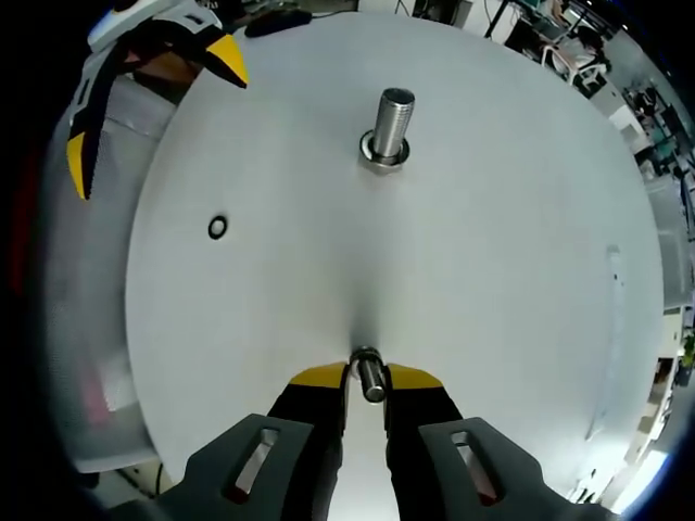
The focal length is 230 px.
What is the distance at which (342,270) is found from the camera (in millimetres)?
148

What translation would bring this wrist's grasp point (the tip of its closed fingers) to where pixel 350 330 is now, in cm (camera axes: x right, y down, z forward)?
(-0.7, -2.0, 1.7)

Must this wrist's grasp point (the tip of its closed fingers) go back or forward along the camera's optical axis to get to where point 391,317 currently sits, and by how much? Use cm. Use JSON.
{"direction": "forward", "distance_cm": 1.9}

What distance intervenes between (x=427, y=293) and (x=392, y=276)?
0.026 meters

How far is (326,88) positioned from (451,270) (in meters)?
0.202

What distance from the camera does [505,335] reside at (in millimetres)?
144

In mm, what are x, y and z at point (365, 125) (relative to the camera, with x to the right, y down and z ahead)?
(8, -117, 168)

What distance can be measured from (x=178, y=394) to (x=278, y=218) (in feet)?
0.565

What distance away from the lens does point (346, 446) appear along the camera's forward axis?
128mm

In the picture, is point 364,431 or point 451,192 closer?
point 364,431

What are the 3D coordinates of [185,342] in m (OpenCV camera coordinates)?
(-0.132, 0.060, 0.135)

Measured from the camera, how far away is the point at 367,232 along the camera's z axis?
15.3cm

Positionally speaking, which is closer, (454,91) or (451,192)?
(451,192)

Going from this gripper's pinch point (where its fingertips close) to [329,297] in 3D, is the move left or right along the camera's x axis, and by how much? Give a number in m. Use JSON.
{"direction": "left", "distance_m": 0.021}

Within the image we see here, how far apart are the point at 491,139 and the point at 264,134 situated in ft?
0.697

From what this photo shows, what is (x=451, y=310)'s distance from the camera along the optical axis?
146 millimetres

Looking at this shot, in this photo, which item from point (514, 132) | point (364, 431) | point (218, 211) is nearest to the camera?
point (364, 431)

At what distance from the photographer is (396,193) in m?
0.158

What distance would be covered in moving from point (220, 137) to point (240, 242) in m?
0.113

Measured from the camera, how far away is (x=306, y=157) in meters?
0.161

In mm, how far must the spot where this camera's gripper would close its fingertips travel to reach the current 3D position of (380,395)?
41

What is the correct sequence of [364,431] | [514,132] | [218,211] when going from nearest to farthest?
[364,431], [218,211], [514,132]

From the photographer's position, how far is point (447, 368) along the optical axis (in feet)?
0.458

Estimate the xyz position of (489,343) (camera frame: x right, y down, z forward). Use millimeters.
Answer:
(99, 59, 143)

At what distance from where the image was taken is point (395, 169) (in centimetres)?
15.8

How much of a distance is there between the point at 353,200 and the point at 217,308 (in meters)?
0.124

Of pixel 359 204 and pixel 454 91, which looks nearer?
pixel 359 204
